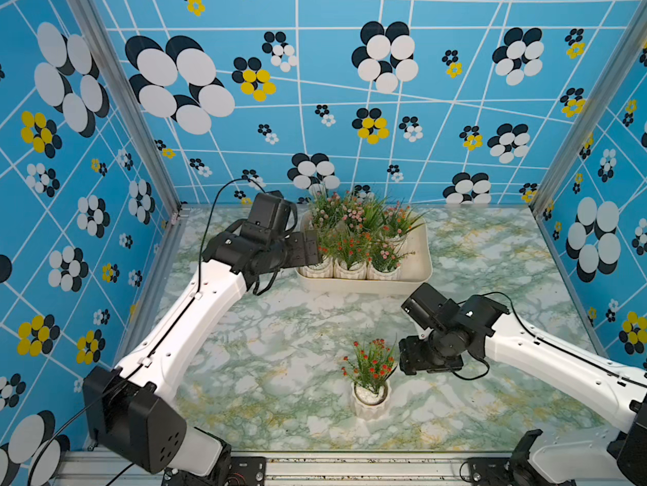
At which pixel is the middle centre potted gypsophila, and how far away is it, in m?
(385, 253), 0.932 m
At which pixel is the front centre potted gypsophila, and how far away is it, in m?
(370, 369), 0.738 m
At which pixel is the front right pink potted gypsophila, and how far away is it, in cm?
(365, 216), 99.8 cm
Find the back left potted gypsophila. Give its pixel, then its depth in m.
(328, 212), 1.028 m
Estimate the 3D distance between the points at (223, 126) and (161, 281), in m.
0.469
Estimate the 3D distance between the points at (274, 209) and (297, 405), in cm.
48.8
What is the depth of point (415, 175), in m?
1.190
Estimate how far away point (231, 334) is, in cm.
95.5
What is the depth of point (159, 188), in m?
1.173
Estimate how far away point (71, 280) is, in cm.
79.7
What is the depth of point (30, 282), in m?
0.689
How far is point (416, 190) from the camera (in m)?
1.232
